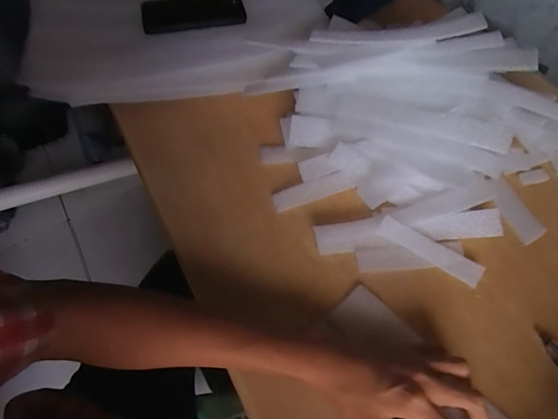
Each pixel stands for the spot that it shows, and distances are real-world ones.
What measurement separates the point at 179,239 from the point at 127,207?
1014 mm

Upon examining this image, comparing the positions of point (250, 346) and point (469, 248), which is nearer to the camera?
point (250, 346)

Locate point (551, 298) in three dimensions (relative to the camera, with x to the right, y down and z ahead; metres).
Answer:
(0.279, 0.091, 0.415)

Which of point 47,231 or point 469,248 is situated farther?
point 47,231

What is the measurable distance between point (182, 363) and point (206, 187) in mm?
215

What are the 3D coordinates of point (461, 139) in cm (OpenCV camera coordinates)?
(20.2, -7.8, 44.2)

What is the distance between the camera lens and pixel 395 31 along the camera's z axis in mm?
469

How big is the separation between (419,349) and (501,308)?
11.3cm

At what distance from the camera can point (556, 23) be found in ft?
3.50

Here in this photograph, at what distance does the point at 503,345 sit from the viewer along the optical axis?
39.7 centimetres

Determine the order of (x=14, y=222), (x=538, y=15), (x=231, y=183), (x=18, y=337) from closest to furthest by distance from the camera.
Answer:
(x=18, y=337)
(x=231, y=183)
(x=538, y=15)
(x=14, y=222)

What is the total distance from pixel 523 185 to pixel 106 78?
21.56 inches

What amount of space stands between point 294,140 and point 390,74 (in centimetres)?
13.7

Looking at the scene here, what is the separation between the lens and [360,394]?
1.106 ft

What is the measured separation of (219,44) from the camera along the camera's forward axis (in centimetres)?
58.2

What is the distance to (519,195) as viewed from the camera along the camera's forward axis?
0.48 metres

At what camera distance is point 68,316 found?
324 millimetres

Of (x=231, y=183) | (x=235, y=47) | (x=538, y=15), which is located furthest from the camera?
(x=538, y=15)

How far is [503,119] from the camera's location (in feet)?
1.57

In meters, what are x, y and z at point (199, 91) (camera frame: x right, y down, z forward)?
(-0.110, -0.162, 0.548)

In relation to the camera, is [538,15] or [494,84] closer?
[494,84]

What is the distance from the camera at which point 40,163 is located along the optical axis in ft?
5.03

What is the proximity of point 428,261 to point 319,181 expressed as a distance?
5.95 inches
